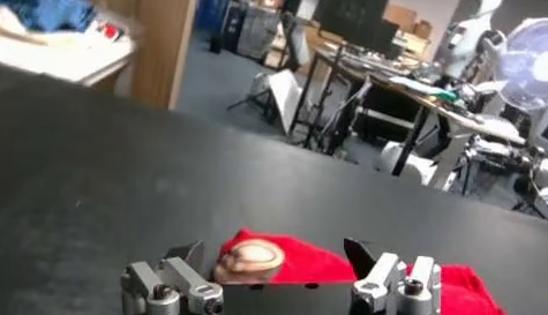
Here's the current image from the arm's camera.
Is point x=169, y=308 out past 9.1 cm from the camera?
yes
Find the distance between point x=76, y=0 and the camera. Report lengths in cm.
About 78.3 cm.
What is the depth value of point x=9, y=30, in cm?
About 65.3 cm.
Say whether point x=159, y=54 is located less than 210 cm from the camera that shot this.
yes
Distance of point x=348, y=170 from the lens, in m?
0.601 m from the camera.
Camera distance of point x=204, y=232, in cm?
Approximately 34.0 cm.
